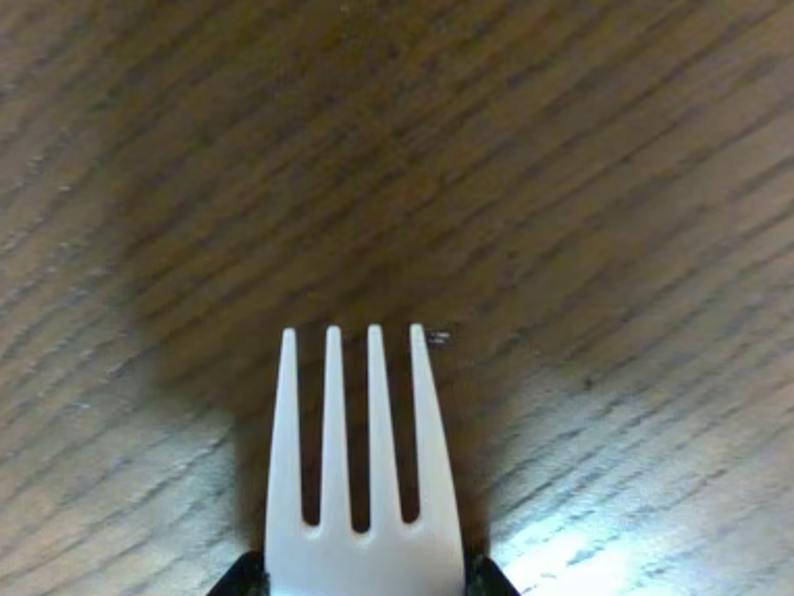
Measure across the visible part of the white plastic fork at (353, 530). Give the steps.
Physical size ≈ 2.5 cm
Edge pixels: (267, 530), (458, 530)
Apparent size = 458 - 267 = 191 px
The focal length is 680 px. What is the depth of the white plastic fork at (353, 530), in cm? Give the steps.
Depth = focal length * physical size / apparent size = 680 * 2.5 / 191 = 8.9 cm
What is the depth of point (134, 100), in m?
0.074
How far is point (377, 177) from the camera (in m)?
0.075
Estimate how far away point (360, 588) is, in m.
0.088
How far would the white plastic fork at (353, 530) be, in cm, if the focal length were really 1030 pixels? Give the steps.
Depth = focal length * physical size / apparent size = 1030 * 2.5 / 191 = 13.5 cm
